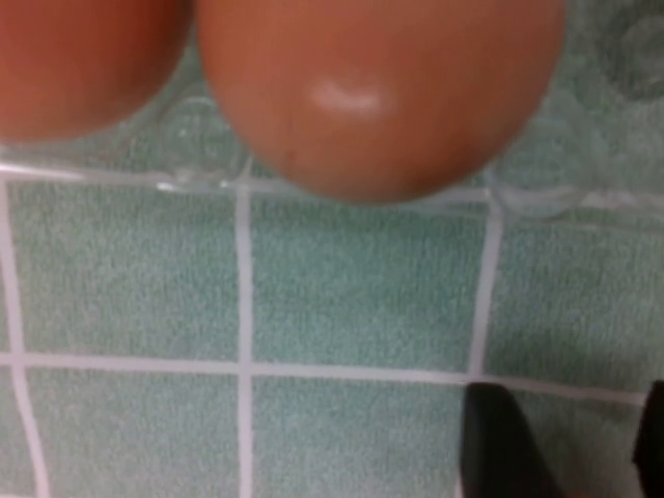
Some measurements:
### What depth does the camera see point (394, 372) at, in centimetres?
13.3 centimetres

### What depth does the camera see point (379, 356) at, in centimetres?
13.2 centimetres

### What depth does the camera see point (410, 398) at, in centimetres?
13.5 centimetres

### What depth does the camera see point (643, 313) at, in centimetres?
12.6 centimetres

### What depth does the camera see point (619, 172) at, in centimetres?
11.7 centimetres

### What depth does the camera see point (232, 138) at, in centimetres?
11.9 centimetres

